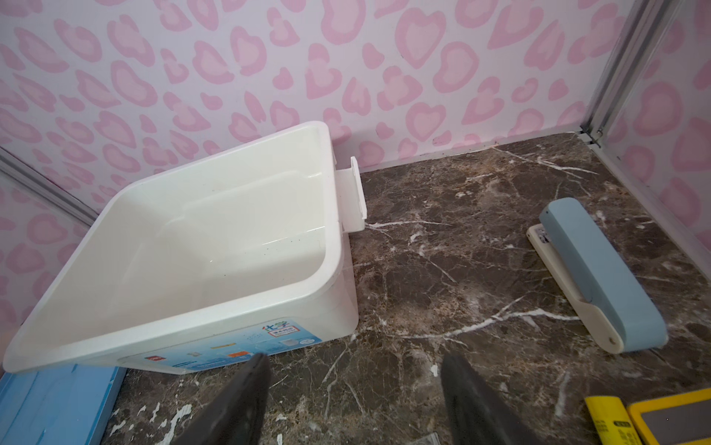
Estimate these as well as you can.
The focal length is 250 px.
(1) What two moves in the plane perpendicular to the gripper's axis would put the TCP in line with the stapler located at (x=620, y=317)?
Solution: right by 9.6 inches; down by 3.3 inches
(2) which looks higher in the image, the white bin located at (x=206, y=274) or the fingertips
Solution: the white bin located at (x=206, y=274)
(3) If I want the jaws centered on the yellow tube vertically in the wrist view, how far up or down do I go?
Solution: down by 5.7 inches
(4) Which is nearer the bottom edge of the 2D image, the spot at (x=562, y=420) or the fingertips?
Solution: the spot at (x=562, y=420)
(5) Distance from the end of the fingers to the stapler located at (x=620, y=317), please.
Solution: 11.0 inches
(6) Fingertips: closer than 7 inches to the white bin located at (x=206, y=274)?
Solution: no
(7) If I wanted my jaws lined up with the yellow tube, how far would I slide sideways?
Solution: right by 8.5 inches
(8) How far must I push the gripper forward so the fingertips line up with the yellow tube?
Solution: 1.8 inches
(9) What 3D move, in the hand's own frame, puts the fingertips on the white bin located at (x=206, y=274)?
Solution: left by 10.3 inches; down by 7.5 inches; forward by 12.0 inches
